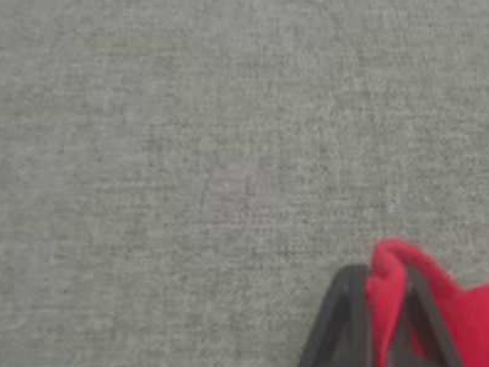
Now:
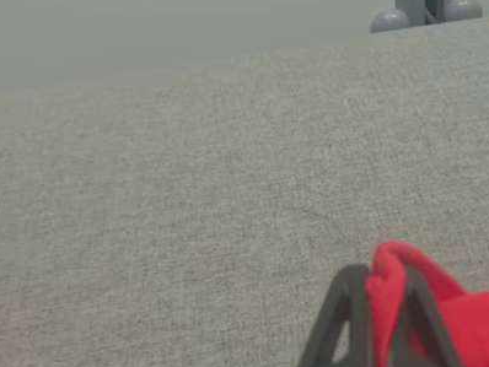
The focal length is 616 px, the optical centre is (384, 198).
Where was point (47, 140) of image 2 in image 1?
out of view
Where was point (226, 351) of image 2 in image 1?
[154, 152]
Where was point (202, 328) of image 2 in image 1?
[124, 117]
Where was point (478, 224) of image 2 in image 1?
out of view
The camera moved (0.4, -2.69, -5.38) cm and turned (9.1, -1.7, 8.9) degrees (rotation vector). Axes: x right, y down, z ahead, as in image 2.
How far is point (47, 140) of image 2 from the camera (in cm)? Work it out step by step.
Same point in image 1: out of view, so can't triangulate
Depth ≈ 26.7 cm
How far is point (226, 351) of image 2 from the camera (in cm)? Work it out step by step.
Same point in image 1: (154, 152)
Lens distortion: small
Corrected for the turn = (154, 152) rotated by (-9.1, 1.7, -8.9) degrees = (177, 284)
Disparity in y = 284 − 351 = -67 px
Pixels from centre = 284 − 198 = 86 px
Depth = (focal length × move down − pixels from centre × move ahead) ÷ disparity = (616 × (-2.69) − 86 × (-5.38)) ÷ (-67) = (-1657.04 − (-462.68)) ÷ (-67) = -1194.36 ÷ (-67) = 17.8 cm
